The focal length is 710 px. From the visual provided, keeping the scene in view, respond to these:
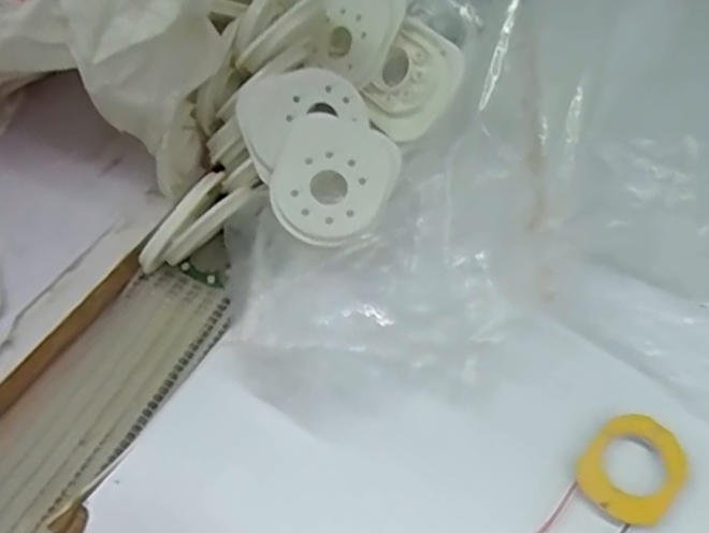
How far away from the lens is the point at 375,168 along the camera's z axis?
0.292 m

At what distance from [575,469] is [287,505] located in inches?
4.06

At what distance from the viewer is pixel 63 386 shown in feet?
1.031

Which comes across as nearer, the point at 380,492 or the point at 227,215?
the point at 380,492

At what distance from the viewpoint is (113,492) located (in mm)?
260

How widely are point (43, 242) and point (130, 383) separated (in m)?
0.081

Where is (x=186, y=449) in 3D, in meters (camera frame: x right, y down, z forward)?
(-0.062, 0.068, 0.261)

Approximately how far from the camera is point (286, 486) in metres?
0.252

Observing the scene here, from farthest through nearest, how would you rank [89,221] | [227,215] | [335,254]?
[89,221] → [227,215] → [335,254]

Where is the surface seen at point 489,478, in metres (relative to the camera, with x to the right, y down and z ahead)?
(0.048, 0.076, 0.252)

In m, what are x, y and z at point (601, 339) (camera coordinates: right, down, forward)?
(0.097, 0.028, 0.276)

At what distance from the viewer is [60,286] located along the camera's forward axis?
32.1 centimetres

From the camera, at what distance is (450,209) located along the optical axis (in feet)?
0.925

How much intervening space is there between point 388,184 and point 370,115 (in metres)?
0.045

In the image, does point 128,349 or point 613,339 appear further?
point 128,349

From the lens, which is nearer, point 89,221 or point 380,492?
point 380,492

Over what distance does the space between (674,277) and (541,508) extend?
0.365ft

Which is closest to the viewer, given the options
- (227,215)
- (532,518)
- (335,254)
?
(532,518)

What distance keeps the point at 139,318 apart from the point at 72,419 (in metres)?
0.054

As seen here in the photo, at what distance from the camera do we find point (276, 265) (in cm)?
29.1

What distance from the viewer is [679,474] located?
24.6 centimetres

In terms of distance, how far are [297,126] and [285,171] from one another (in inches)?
0.96

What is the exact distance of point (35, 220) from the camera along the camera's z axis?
34.1cm
